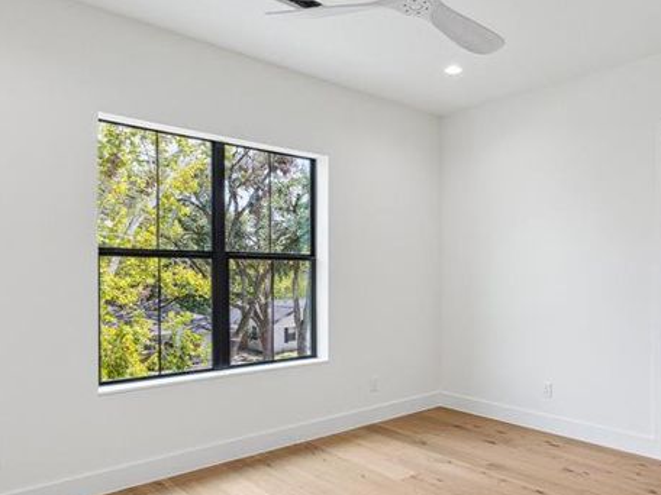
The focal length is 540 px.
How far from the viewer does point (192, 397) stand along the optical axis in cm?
350

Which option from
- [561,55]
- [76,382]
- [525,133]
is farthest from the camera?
[525,133]

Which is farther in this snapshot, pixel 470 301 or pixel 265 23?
pixel 470 301

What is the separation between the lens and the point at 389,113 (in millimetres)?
4767

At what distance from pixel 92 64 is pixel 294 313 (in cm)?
210

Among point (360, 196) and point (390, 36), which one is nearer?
point (390, 36)

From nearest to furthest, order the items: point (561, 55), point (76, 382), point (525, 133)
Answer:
1. point (76, 382)
2. point (561, 55)
3. point (525, 133)

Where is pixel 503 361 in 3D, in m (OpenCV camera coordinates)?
(1.52, 1.00, 4.47)

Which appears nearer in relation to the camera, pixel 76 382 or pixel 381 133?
pixel 76 382

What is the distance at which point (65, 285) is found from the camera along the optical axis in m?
3.11

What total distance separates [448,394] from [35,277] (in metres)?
3.51

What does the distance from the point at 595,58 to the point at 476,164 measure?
136 centimetres

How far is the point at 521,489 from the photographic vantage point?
2974 millimetres

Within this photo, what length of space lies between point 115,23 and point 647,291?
3.80 m

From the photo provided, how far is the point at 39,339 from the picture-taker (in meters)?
3.01

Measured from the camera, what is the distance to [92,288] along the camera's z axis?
319 cm

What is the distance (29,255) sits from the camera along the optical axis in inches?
119

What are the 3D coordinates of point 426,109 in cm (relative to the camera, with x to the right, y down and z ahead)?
(91, -125, 498)

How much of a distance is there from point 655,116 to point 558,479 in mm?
2530

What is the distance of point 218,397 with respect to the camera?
3613 mm

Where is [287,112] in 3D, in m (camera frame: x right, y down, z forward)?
(-0.28, -0.97, 4.10)

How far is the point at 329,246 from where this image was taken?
427cm

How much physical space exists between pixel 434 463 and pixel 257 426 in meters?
1.26
